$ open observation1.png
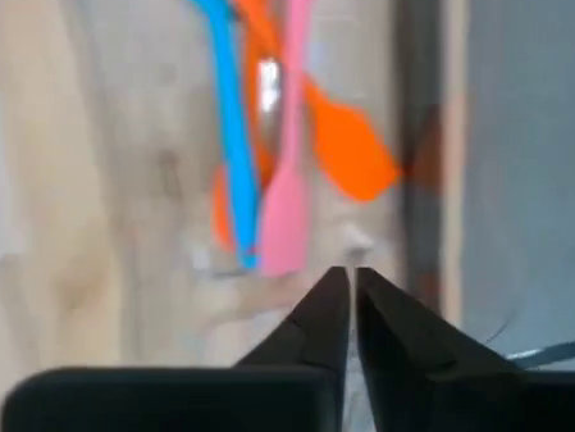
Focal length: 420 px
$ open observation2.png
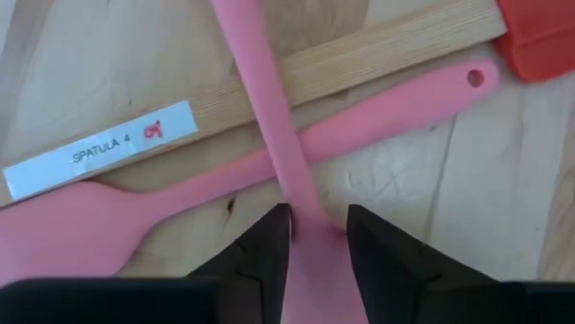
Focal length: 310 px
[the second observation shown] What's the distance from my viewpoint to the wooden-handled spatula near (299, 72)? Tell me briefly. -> 115 mm from the camera.
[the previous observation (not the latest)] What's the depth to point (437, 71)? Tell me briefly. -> About 251 mm from the camera.
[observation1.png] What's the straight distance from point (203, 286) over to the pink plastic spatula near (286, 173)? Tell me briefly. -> roughly 89 mm
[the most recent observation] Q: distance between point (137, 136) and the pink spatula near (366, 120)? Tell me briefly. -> Close to 84 mm.
